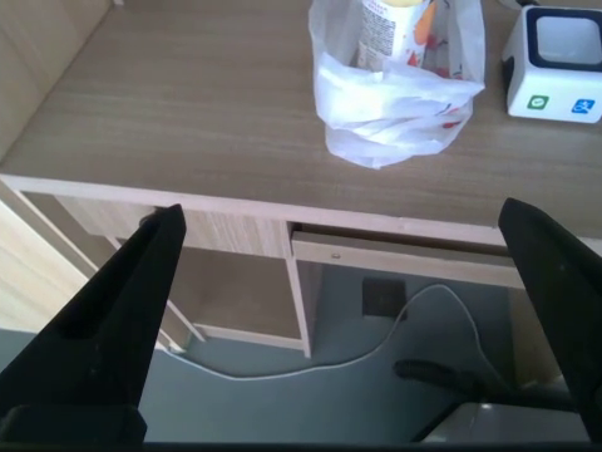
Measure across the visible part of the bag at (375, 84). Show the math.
Physical span ≈ 15.8 cm
Endpoints: (314, 84), (483, 84)
Span in the image = 483 − 314 = 169 px
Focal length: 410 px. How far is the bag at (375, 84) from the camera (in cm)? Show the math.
Distance = focal length × physical span / span in the image = 410 × 15.8 / 169 = 38.3 cm
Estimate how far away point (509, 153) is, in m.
0.428
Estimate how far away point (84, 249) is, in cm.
60.6
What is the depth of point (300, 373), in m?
0.994
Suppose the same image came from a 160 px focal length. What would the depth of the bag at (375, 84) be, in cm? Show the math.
Distance = focal length × physical span / span in the image = 160 × 15.8 / 169 = 15.0 cm
